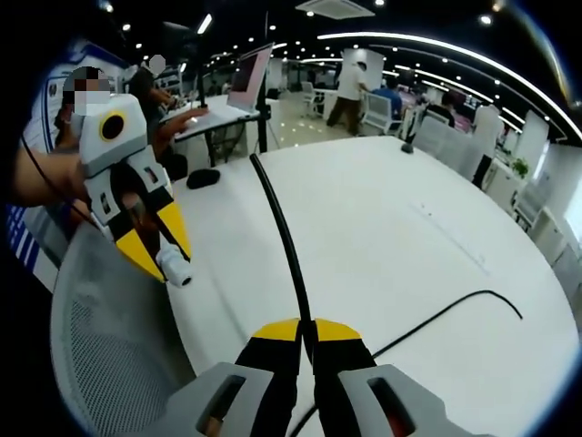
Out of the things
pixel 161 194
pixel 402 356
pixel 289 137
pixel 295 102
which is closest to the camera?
pixel 161 194

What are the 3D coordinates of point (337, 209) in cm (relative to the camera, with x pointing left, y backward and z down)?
(-8.4, -42.2, -3.6)

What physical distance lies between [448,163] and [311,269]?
3.411 ft

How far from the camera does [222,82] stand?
390.9 centimetres

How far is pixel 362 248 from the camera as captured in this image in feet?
1.126

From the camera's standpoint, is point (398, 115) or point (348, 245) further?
point (398, 115)

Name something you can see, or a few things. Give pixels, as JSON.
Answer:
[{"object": "black cable", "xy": [282, 230]}]

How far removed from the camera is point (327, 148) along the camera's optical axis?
2.267 feet

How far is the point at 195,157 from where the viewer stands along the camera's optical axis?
1.357 m

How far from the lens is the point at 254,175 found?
51.1 centimetres

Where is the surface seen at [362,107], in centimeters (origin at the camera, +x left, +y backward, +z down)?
(-111.3, -284.1, -211.2)

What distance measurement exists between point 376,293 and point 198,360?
280mm

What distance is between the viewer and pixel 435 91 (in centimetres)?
333.9

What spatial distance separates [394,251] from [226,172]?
483mm

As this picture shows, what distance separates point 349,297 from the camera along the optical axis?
0.271 metres

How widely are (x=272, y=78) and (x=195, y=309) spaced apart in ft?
19.104

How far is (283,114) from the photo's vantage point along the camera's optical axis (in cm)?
398.3

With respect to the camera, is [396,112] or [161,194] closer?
[161,194]
